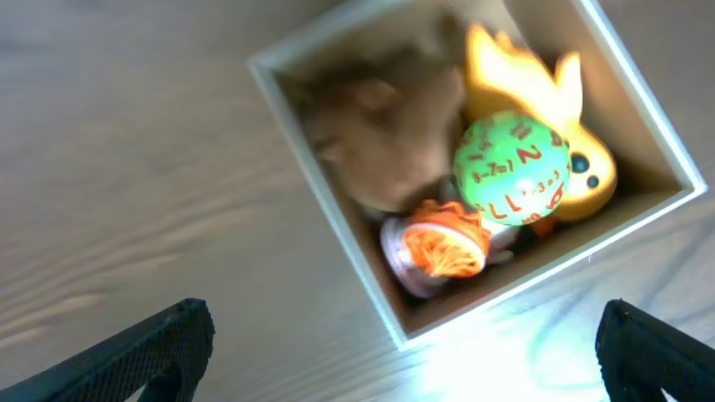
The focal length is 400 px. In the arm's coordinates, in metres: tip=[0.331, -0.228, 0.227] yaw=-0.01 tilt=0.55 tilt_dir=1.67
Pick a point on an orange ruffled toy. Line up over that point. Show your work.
Orange ruffled toy: at (443, 244)
Going straight down, the gripper lands at: (410, 257)
Offset right in the image ≈ 0.019 m
Offset up in the image ≈ 0.009 m
Image right, in the arm's axes = (cos(yaw), sin(yaw)) = (cos(-0.01), sin(-0.01)) = (1.000, -0.010)
Image up, in the arm's axes = (-sin(yaw), cos(yaw)) = (0.010, 1.000)
Move = offset right × image right + offset up × image up = 0.019 × (1.000, -0.010) + 0.009 × (0.010, 1.000) = (0.019, 0.009) m
Goal = tip + move = (0.331, -0.228) + (0.019, 0.009) = (0.350, -0.219) m
Length of the move = √(0.019² + 0.009²) = 0.021 m
Lined up already (within 0.02 m)? 0.021 ≥ 0.02, so no
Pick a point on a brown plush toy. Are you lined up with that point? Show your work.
Brown plush toy: at (384, 131)
Going straight down, the gripper lands at: (410, 257)
Offset right in the image ≈ -0.017 m
Offset up in the image ≈ 0.077 m
Image right, in the arm's axes = (cos(yaw), sin(yaw)) = (cos(-0.01), sin(-0.01)) = (1.000, -0.010)
Image up, in the arm's axes = (-sin(yaw), cos(yaw)) = (0.010, 1.000)
Move = offset right × image right + offset up × image up = -0.017 × (1.000, -0.010) + 0.077 × (0.010, 1.000) = (-0.016, 0.077) m
Goal = tip + move = (0.331, -0.228) + (-0.016, 0.077) = (0.315, -0.151) m
Length of the move = √((-0.016)² + 0.077²) = 0.079 m
Lined up (within 0.02 m)? 0.079 ≥ 0.02, so no
